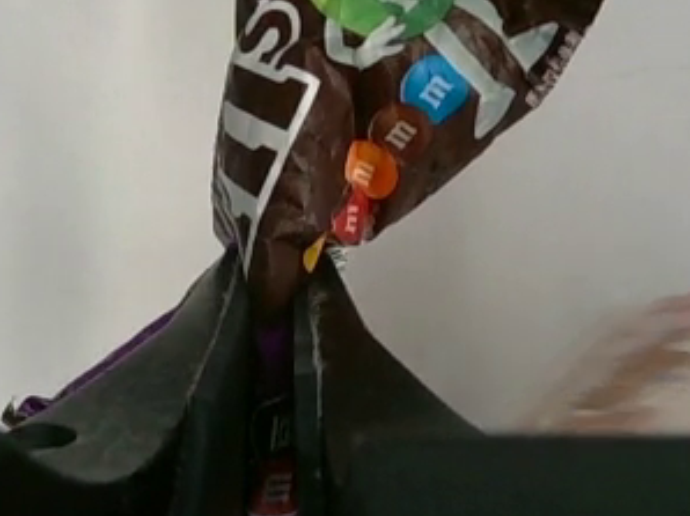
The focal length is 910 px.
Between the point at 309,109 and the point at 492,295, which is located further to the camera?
the point at 492,295

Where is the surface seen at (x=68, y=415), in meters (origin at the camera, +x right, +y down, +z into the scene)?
(-0.025, 0.014, 0.081)

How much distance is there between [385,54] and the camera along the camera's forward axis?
11.3cm

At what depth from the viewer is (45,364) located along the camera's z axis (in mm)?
410

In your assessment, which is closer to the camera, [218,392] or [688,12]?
[218,392]

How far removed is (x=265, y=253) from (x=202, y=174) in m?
0.33

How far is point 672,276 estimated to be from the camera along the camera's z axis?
0.50m

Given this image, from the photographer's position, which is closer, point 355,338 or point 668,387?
point 355,338

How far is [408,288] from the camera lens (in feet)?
1.50

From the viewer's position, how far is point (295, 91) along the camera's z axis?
0.11 meters

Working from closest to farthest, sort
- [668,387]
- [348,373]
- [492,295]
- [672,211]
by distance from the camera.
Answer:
[348,373] < [668,387] < [492,295] < [672,211]

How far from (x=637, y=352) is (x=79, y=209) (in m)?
0.26

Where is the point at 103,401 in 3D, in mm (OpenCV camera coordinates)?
(-23, 13, 85)

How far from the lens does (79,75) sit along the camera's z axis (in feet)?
1.43

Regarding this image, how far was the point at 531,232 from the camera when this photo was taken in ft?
1.58

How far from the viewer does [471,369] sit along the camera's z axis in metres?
0.46

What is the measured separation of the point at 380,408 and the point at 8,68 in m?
0.40

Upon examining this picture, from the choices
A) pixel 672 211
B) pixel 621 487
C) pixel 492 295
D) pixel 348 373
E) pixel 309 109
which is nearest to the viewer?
pixel 621 487

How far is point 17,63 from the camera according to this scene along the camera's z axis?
1.408 feet

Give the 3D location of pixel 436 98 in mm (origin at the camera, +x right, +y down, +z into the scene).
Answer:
(12, -21, 115)

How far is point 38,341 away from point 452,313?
7.86 inches

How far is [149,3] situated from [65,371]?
187mm
